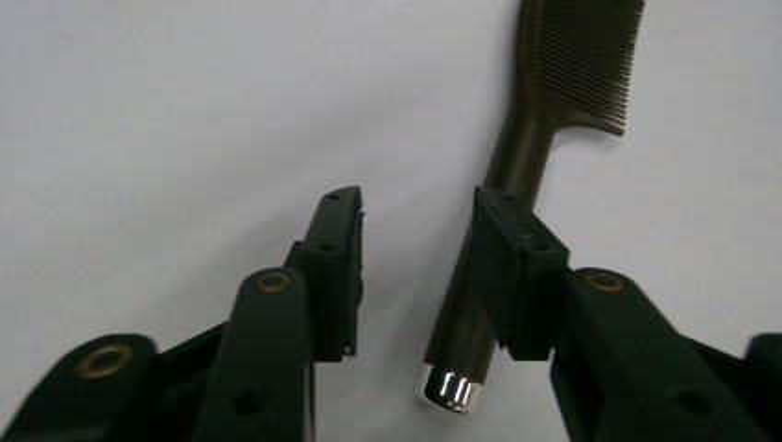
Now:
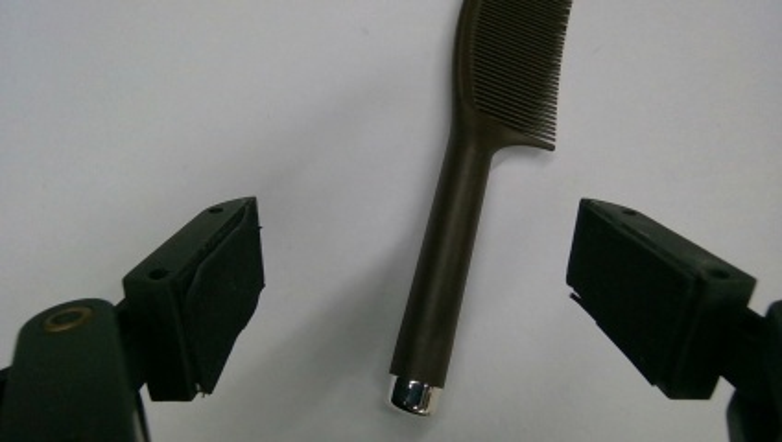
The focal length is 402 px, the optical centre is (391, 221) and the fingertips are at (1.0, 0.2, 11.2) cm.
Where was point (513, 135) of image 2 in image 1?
[579, 114]
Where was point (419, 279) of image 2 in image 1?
[464, 261]
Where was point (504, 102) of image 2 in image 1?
[571, 78]
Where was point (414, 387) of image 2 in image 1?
[450, 380]
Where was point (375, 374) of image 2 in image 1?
[406, 362]
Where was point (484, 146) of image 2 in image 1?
[546, 122]
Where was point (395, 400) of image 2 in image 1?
[428, 392]
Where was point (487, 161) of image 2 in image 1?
[548, 139]
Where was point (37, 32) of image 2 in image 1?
out of view
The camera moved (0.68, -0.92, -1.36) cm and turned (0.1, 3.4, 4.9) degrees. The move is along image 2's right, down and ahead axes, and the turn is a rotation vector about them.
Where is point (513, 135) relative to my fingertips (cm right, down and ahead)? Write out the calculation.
Same point in image 1: (579, 114)
Lens distortion: small
With the camera's turn undone = (579, 114) rotated by (-0.1, -3.4, -4.9) degrees = (541, 103)
Parallax in y = 103 - 135 = -32 px
Pixels from centre = 103 - 221 = -118 px
Depth = (focal length × move down - pixels from centre × move ahead) / parallax = (402 × (-0.92) - (-118) × (-1.36)) / (-32) = (-369.84 - 160.48) / (-32) = -530.32 / (-32) = 16.6 cm
Right of the camera = (x - centre x) × depth / focal length = (513 - 391) × 16.6 / 402 = 5.0 cm
Down from the camera = (y - centre y) × depth / focal length = (135 - 221) × 16.6 / 402 = -3.6 cm
Offset = (right, down, depth) - fingertips = (5.0, -3.6, 16.6) - (1.0, 0.2, 11.2) = (4.0, -3.8, 5.4) cm
Between the fingers? no
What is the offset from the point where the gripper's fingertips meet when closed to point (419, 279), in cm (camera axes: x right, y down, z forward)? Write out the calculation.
Same point in image 1: (464, 261)
Lens distortion: small
With the camera's turn undone = (464, 261) rotated by (-0.1, -3.4, -4.9) degrees = (443, 256)
Parallax in x = 443 - 419 = 24 px
Pixels from centre = 443 - 391 = 52 px
Depth = (focal length × move right - pixels from centre × move ahead) / parallax = (402 × 0.68 - 52 × (-1.36)) / 24 = (273.36 - (-70.72)) / 24 = 344.08 / 24 = 14.3 cm
Right of the camera = (x - centre x) × depth / focal length = (419 - 391) × 14.3 / 402 = 1.0 cm
Down from the camera = (y - centre y) × depth / focal length = (279 - 221) × 14.3 / 402 = 2.1 cm
Offset = (right, down, depth) - fingertips = (1.0, 2.1, 14.3) - (1.0, 0.2, 11.2) = (0.0, 1.9, 3.1) cm
Between the fingers? no
